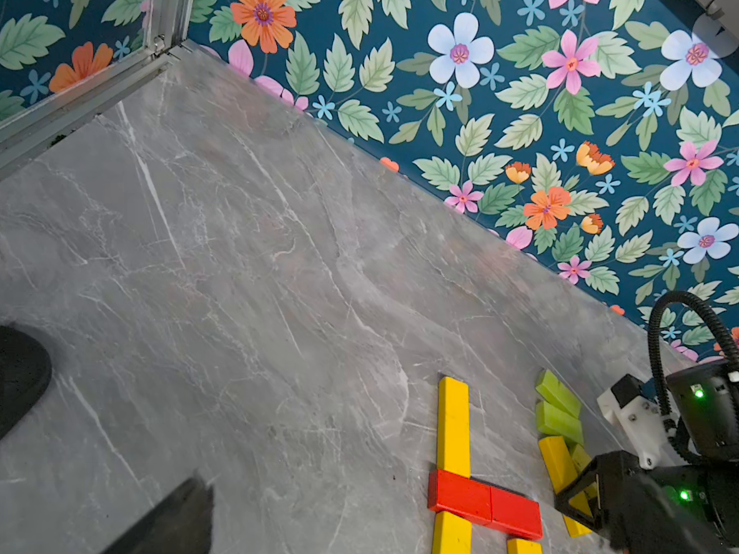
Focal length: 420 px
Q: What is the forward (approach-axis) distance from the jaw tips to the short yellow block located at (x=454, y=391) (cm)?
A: About 26.6 centimetres.
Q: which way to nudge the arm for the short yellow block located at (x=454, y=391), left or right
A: Right.
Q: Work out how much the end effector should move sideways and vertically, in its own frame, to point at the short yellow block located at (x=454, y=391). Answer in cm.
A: Right 3.0 centimetres; down 21.9 centimetres.
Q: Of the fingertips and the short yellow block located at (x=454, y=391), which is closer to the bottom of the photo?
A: The fingertips.
